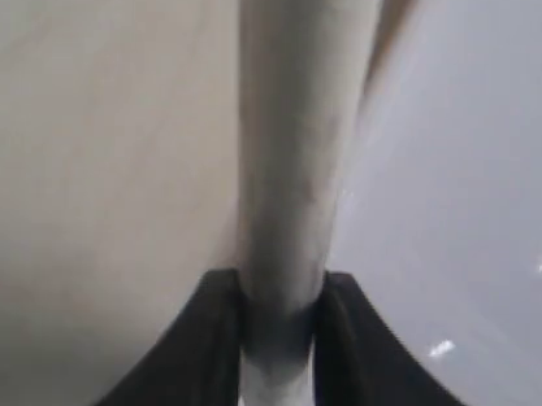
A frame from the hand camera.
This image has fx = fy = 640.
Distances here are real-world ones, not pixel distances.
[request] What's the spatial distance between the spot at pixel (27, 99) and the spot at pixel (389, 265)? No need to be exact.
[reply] It comes to 0.10 m.
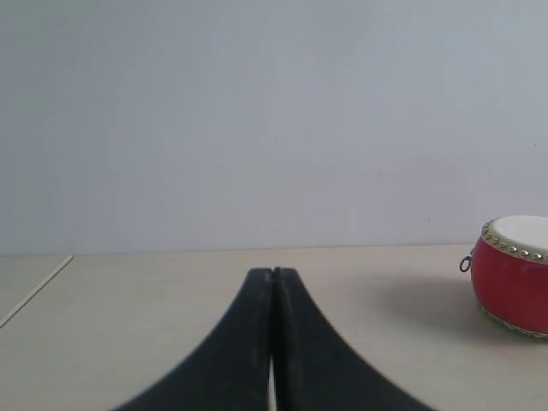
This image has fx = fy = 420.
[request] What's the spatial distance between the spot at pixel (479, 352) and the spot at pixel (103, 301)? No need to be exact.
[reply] It comes to 0.47 m.
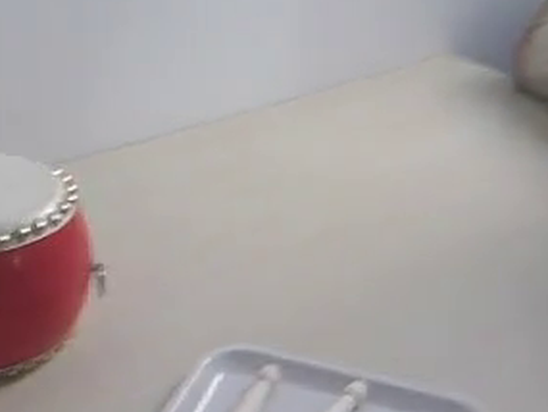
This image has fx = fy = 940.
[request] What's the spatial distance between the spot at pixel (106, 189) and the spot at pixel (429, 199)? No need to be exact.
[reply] It comes to 0.29 m.
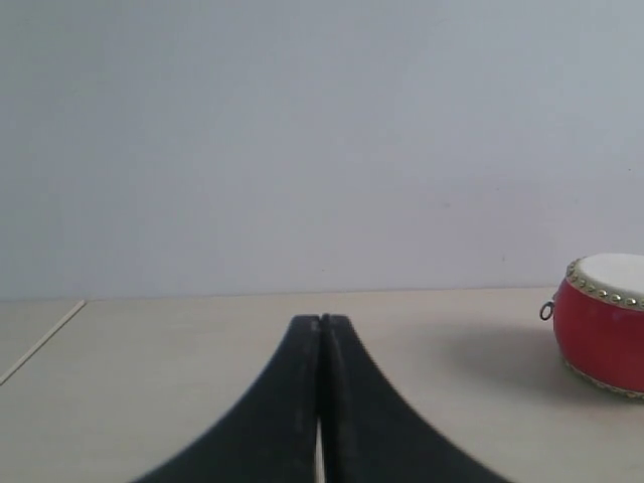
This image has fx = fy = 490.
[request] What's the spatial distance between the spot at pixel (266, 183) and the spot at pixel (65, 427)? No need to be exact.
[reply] It comes to 0.34 m.
